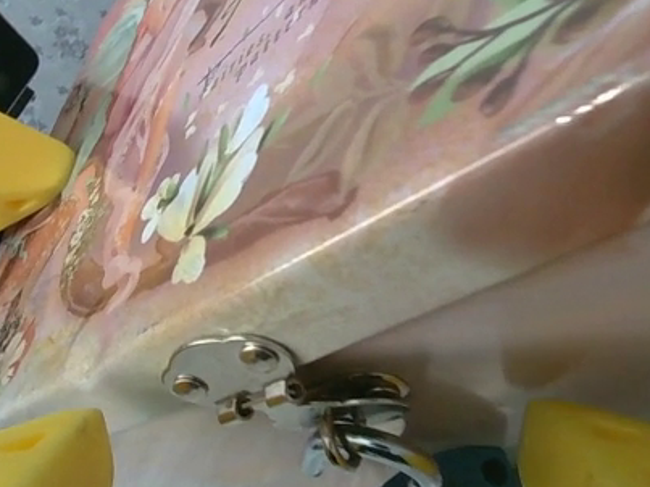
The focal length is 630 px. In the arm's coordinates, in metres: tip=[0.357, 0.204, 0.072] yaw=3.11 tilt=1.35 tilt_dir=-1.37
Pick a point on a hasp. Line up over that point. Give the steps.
Hasp: at (233, 373)
Where the gripper would land: (314, 434)
Offset right in the picture ≈ 0.004 m
Offset up in the picture ≈ 0.001 m
Picture right, in the arm's axes = (cos(yaw), sin(yaw)) = (cos(3.11), sin(3.11)) = (-1.000, 0.032)
Picture up, in the arm's axes = (-sin(yaw), cos(yaw)) = (-0.032, -1.000)
Move = offset right · picture right + offset up · picture up = 0.004 · (-1.000, 0.032) + 0.001 · (-0.032, -1.000) = (-0.004, -0.001) m
Goal = tip + move = (0.357, 0.204) + (-0.004, -0.001) = (0.353, 0.203) m
Distance to move = √((-0.004)² + (-0.001)²) = 0.004 m
Lined up to begin with (within 0.02 m)? 0.004 < 0.02, so yes
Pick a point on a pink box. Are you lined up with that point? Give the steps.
Pink box: at (434, 50)
Where the gripper would land: (314, 434)
Offset right in the picture ≈ 0.050 m
Offset up in the picture ≈ 0.014 m
Picture right, in the arm's axes = (cos(yaw), sin(yaw)) = (cos(3.11), sin(3.11)) = (-1.000, 0.032)
Picture up, in the arm's axes = (-sin(yaw), cos(yaw)) = (-0.032, -1.000)
Move = offset right · picture right + offset up · picture up = 0.050 · (-1.000, 0.032) + 0.014 · (-0.032, -1.000) = (-0.050, -0.012) m
Goal = tip + move = (0.357, 0.204) + (-0.050, -0.012) = (0.307, 0.192) m
Distance to move = √((-0.050)² + (-0.012)²) = 0.051 m
Lined up (within 0.02 m)? 0.051 ≥ 0.02, so no
